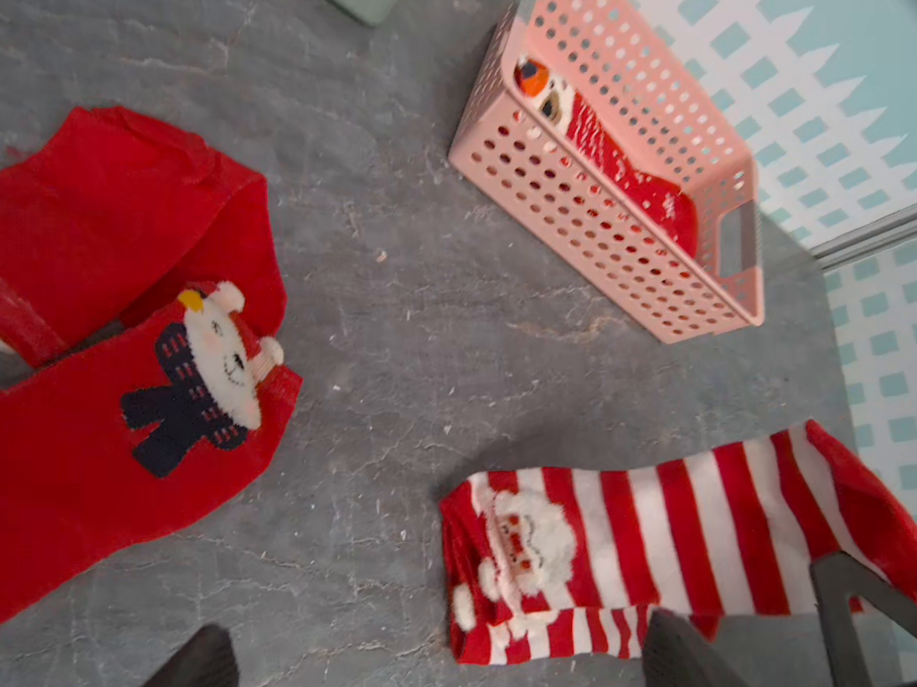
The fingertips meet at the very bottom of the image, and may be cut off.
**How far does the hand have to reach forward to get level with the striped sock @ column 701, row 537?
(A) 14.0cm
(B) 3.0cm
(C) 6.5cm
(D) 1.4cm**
A

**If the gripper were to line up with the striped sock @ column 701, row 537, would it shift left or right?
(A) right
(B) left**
A

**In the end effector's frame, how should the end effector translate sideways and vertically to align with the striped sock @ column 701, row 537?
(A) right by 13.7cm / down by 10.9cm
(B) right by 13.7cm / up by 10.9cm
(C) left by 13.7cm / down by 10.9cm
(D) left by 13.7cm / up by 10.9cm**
A

